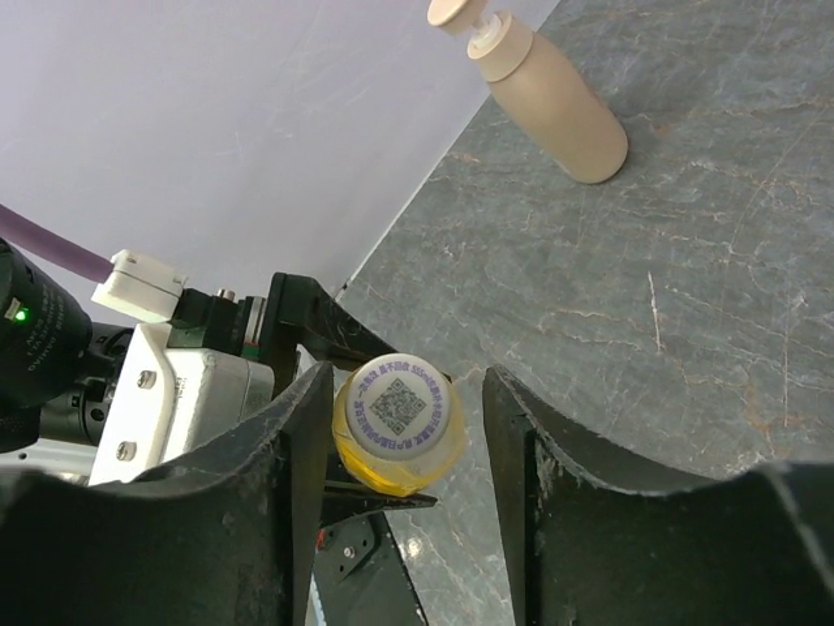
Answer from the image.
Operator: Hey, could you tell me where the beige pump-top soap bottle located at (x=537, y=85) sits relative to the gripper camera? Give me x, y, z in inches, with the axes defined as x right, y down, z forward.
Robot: [3.7, -6.8, 15.1]
